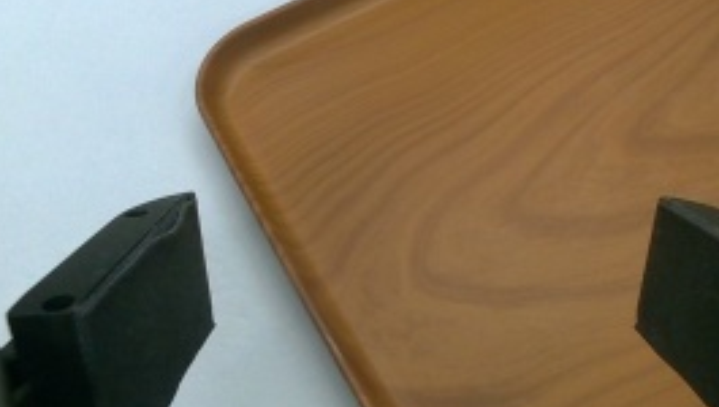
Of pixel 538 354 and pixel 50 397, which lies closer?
pixel 50 397

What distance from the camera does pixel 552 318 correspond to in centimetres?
18.0

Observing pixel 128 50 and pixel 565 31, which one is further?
pixel 128 50

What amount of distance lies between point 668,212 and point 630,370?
0.092 metres

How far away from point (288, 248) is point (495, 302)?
0.071 m

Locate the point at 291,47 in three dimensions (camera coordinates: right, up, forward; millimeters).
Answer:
(-27, 64, 249)

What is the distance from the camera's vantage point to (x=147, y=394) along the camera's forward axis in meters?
0.084

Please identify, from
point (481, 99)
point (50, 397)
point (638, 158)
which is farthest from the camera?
point (481, 99)

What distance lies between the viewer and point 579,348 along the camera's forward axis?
0.573ft

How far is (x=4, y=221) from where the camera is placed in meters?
0.223

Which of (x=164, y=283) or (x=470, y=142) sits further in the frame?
(x=470, y=142)

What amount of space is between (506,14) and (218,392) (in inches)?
7.23

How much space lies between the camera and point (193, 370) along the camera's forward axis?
0.186m

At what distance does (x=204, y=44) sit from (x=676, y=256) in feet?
0.708

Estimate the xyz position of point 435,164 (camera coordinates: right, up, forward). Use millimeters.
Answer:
(28, 14, 213)

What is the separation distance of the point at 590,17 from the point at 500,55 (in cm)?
4.2

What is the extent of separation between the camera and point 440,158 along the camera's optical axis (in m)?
0.214

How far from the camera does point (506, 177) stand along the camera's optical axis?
207 mm

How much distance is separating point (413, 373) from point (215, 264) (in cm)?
7.8

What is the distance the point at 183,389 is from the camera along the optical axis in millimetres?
183

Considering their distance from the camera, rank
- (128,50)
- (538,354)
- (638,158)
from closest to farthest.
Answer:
(538,354) < (638,158) < (128,50)

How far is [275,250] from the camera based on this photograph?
0.637 ft

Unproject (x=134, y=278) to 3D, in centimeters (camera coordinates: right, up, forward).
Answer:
(-3.1, -1.0, 8.2)
